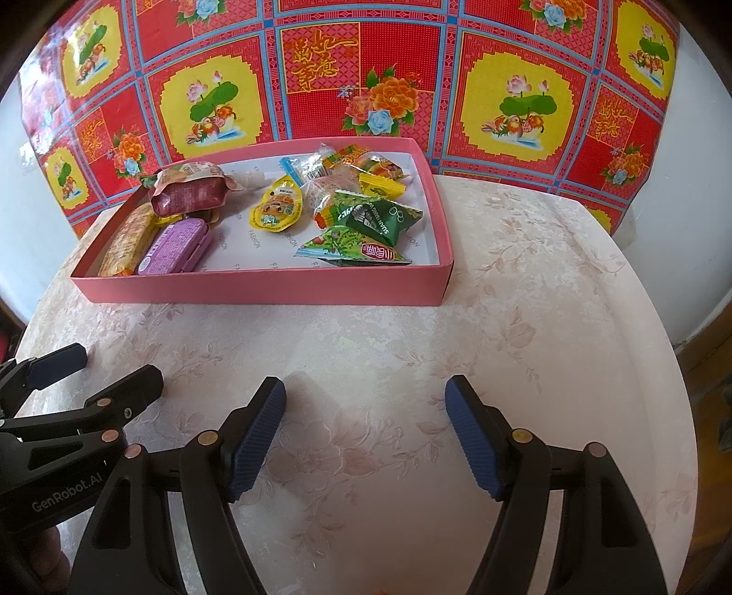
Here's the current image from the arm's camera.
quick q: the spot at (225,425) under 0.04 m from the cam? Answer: No
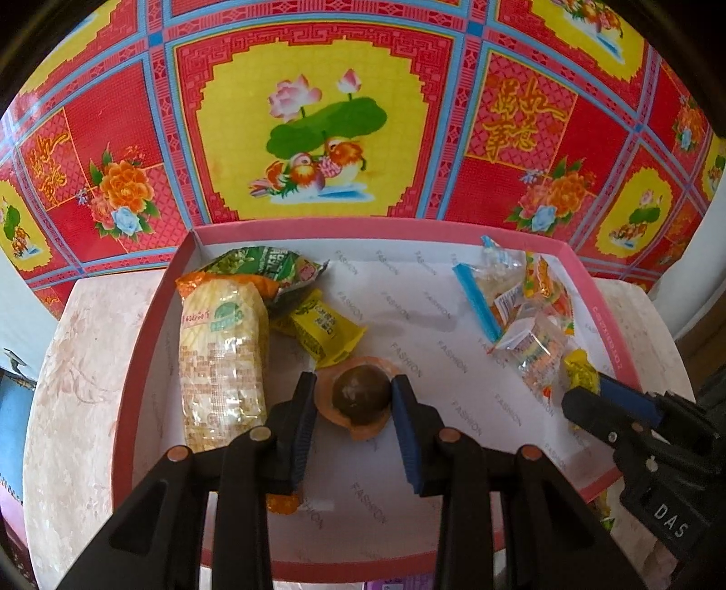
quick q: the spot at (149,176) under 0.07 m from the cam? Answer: No
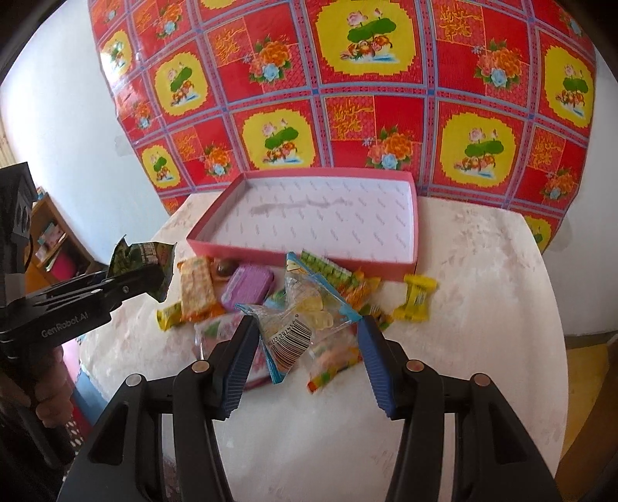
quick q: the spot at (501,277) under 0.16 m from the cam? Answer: No
